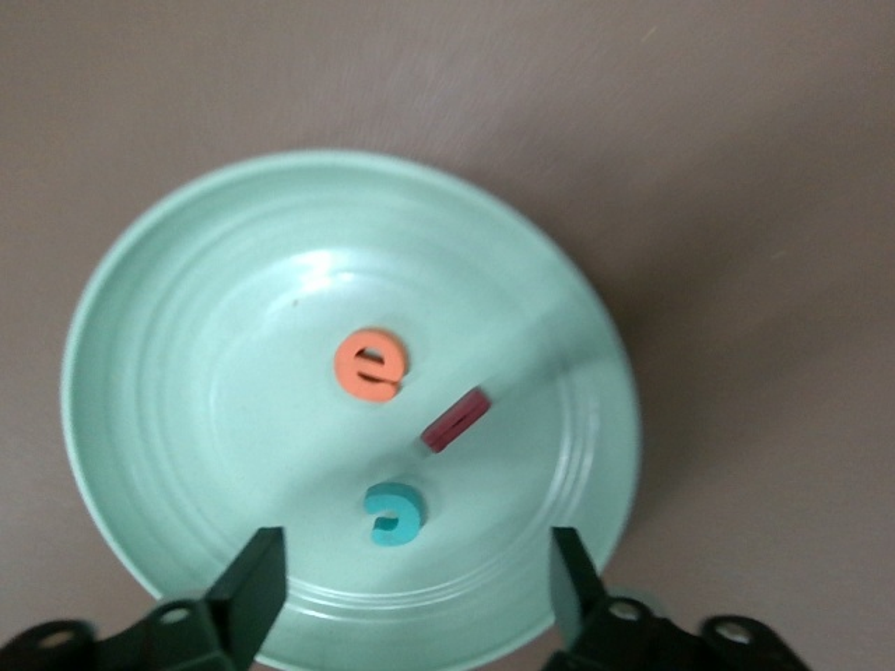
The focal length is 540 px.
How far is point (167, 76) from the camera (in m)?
0.178
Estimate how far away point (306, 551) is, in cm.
21.6
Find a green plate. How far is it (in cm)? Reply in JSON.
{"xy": [216, 429], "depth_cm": 20.6}
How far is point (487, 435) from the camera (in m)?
0.199
